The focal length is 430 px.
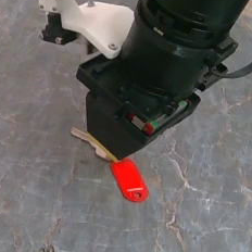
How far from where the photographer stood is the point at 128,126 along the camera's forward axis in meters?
0.293

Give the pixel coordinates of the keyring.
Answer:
[129, 180]

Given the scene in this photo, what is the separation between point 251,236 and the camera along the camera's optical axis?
0.353 metres

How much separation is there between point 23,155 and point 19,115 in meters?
0.054

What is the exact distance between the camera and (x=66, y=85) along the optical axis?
45.6 centimetres

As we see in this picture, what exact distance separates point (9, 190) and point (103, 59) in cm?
13.2

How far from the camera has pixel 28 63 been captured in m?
0.474

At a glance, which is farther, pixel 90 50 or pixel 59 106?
pixel 59 106

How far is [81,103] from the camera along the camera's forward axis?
1.437 feet

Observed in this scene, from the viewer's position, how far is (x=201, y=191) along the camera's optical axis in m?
0.378

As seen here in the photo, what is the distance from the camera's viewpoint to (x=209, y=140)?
429 mm

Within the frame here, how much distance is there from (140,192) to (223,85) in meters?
0.193

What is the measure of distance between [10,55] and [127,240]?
26.2 centimetres

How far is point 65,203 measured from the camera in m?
0.342

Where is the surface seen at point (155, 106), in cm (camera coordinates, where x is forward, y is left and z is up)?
(29.2, -1.8, 1.2)

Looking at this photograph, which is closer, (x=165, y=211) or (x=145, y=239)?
(x=145, y=239)

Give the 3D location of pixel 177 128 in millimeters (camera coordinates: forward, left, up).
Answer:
(434, -48, -3)
